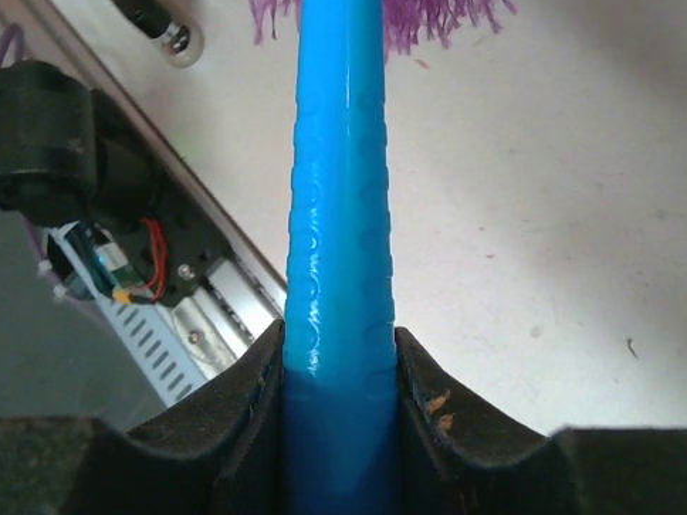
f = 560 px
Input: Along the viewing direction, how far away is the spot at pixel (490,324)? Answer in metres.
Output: 0.354 metres
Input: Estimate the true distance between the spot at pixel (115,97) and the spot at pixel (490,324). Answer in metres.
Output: 0.363 metres
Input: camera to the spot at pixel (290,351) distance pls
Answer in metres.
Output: 0.105 metres
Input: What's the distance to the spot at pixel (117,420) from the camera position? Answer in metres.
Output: 0.433 metres
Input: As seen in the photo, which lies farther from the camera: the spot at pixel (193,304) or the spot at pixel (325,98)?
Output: The spot at pixel (193,304)
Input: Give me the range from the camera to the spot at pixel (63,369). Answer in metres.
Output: 0.458 metres
